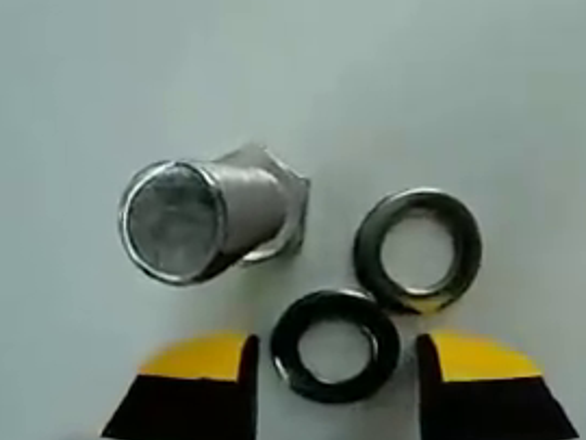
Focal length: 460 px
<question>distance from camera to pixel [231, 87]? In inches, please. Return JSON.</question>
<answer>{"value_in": 5.2}</answer>
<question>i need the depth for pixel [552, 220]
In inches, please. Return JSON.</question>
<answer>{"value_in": 4.9}</answer>
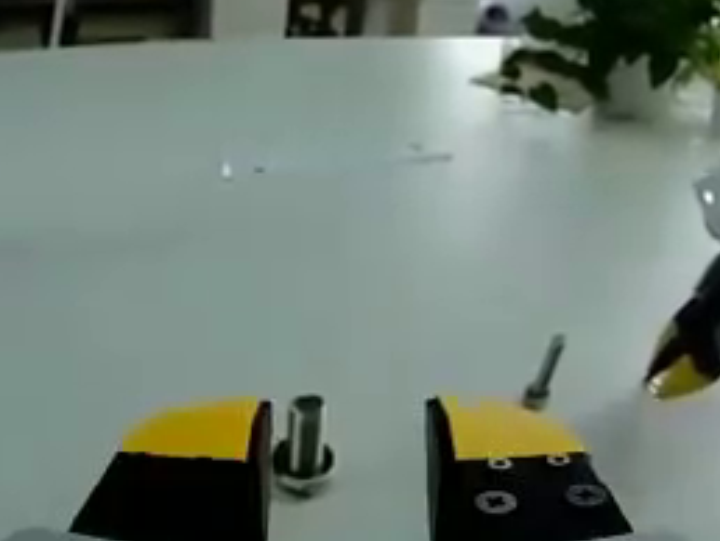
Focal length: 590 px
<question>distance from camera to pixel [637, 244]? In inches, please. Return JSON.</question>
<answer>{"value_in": 23.9}</answer>
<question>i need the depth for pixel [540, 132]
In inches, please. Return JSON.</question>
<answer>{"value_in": 34.1}</answer>
